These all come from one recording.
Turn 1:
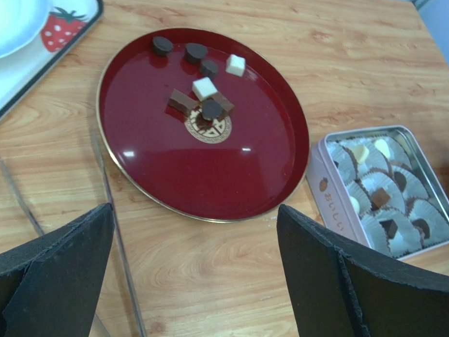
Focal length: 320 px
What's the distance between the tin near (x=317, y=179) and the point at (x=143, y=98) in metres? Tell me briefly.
Close to 0.27 m.

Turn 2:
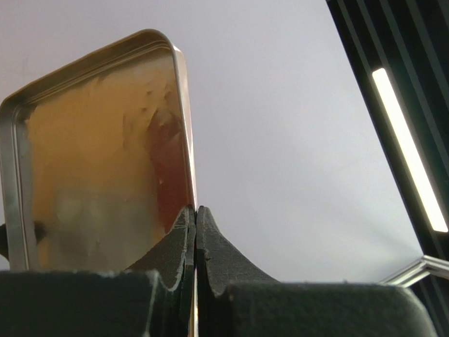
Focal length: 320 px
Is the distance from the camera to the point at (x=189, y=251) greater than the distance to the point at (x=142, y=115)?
no

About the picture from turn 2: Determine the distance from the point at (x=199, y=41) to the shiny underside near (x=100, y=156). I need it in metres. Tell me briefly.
Roughly 0.63 m.

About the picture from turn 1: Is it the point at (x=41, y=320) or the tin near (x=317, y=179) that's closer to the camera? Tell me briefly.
The point at (x=41, y=320) sits closer.

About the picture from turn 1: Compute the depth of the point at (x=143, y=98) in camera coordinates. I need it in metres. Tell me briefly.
That's 0.42 m.

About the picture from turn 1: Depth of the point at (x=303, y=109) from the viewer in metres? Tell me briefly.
Roughly 0.53 m.

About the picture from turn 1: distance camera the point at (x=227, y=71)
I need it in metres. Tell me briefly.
That's 0.50 m.

